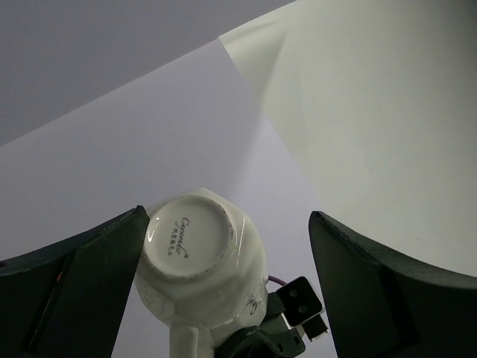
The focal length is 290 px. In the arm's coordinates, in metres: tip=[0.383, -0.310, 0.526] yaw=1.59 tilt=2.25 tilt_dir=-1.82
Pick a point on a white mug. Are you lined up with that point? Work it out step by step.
White mug: at (201, 279)
Spot straight below the gripper: (211, 226)
Gap right in the picture ≈ 0.018 m (measured in the arm's xy plane; from this camera angle, the point appears left of the landing spot)
Gap up in the picture ≈ 0.000 m
Picture right, in the arm's axes = (cos(yaw), sin(yaw)) = (cos(1.59), sin(1.59)) = (-0.019, 1.000)
Picture up, in the arm's axes = (-sin(yaw), cos(yaw)) = (-1.000, -0.019)
Move = gap right * picture right + gap up * picture up = 0.018 * (-0.019, 1.000) + 0.000 * (-1.000, -0.019) = (0.000, 0.018) m
New position = tip + move = (0.383, -0.310) + (0.000, 0.018) = (0.383, -0.292) m
Length of the move = sqrt(0.000^2 + 0.018^2) = 0.018 m
Lined up (within 0.02 m)? 0.018 < 0.02, so yes
